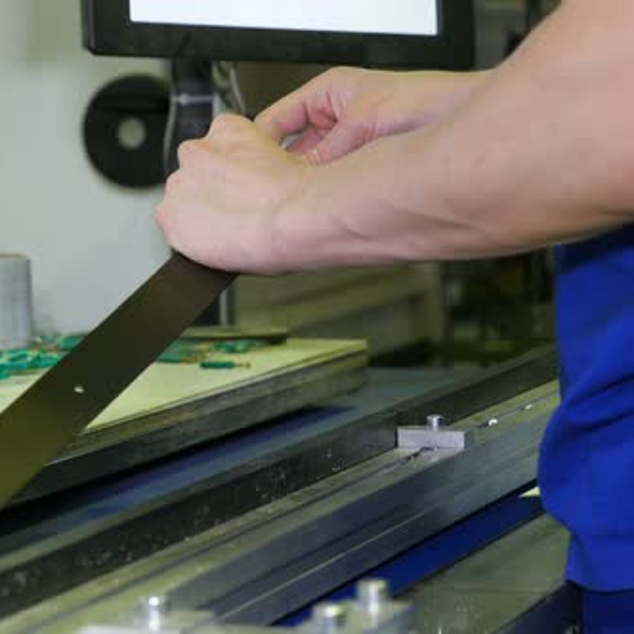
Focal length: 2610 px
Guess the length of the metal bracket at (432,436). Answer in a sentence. That's around 0.05 m.
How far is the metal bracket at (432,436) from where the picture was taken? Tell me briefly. Estimated at 1.72 m.
